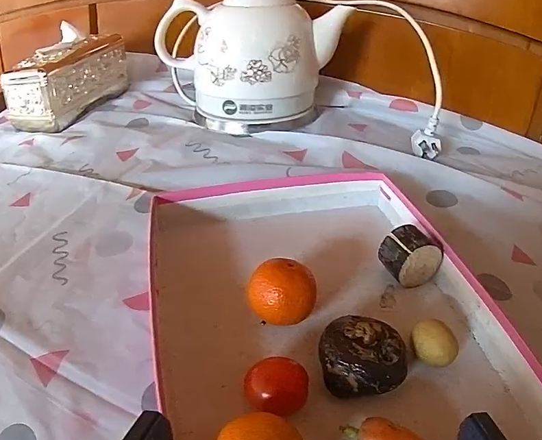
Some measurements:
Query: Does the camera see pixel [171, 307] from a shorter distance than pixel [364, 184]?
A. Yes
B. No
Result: A. Yes
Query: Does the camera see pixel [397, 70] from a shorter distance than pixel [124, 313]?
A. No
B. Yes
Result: A. No
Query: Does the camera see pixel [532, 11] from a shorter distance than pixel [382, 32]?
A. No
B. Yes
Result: B. Yes
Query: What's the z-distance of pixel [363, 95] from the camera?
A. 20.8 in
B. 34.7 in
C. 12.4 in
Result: A. 20.8 in
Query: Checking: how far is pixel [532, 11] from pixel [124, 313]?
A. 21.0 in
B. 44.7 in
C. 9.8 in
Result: A. 21.0 in
